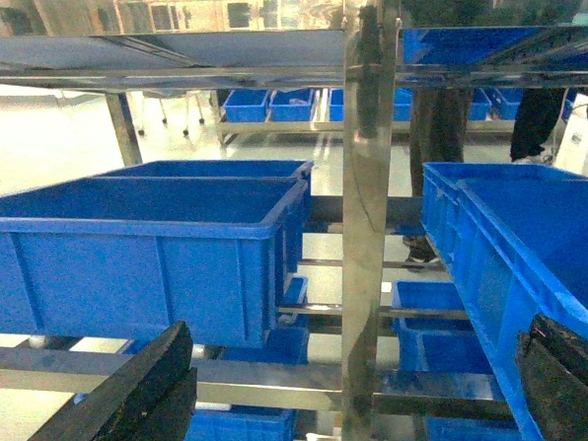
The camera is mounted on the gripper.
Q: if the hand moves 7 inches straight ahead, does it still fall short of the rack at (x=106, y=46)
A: yep
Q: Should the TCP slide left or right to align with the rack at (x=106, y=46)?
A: left
